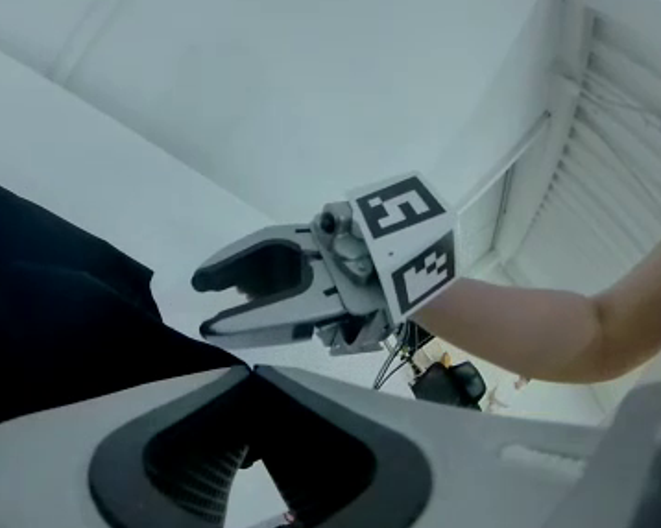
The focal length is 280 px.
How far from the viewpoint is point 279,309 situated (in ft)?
0.625

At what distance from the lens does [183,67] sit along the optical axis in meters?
0.422

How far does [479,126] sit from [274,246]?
1474mm

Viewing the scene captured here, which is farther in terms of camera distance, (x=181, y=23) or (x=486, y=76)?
(x=486, y=76)

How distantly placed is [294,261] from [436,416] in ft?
0.577

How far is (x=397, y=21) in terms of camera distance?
0.603 meters

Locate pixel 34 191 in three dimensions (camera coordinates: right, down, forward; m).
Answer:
(-0.296, -0.068, 0.175)

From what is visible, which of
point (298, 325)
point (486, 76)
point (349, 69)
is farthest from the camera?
point (486, 76)

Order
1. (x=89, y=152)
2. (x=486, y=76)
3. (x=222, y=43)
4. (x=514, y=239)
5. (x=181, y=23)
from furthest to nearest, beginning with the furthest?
(x=514, y=239) > (x=486, y=76) > (x=222, y=43) > (x=181, y=23) > (x=89, y=152)

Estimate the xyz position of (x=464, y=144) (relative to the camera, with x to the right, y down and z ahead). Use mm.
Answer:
(700, -576, 1336)

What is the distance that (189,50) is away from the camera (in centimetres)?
40.3

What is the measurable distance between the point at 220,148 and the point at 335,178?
445 millimetres

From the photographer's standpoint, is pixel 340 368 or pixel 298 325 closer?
pixel 298 325

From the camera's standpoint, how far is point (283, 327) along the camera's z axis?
7.43 inches

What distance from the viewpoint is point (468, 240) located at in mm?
3455

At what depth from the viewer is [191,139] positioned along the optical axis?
1.794 ft

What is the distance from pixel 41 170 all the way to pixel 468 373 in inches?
96.97

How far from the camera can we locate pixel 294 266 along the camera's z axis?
237 millimetres

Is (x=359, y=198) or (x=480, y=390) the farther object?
(x=480, y=390)

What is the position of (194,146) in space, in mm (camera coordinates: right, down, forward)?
(-312, -278, 567)

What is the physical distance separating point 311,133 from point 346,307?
26.62 inches

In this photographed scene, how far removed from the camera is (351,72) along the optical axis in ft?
2.161

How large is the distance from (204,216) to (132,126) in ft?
0.893
